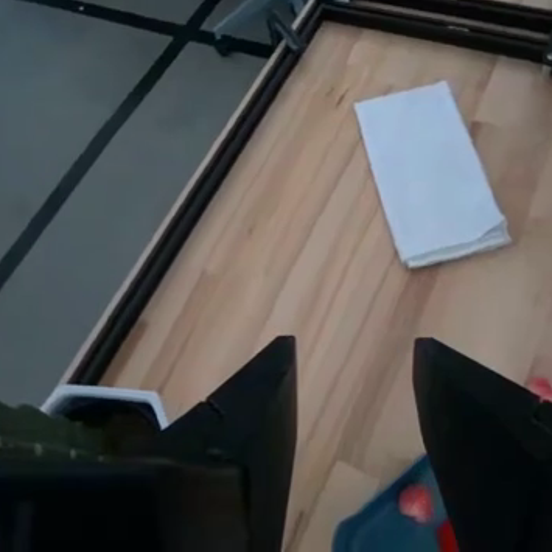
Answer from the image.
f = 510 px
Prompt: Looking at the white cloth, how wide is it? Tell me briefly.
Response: From the image, the width of the white cloth is estimated at 0.115 m.

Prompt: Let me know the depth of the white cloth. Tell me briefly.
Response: The z-distance from the camera to the white cloth is 0.534 m.

